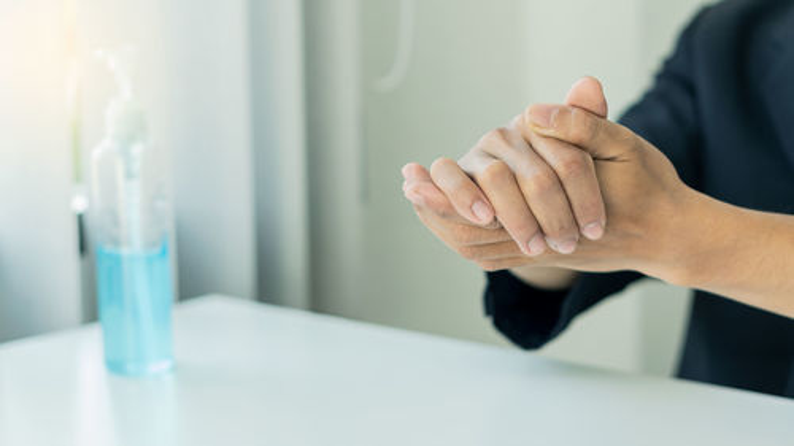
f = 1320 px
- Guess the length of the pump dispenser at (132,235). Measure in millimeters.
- About 205 mm
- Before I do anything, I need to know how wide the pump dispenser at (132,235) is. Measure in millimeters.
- About 48 mm
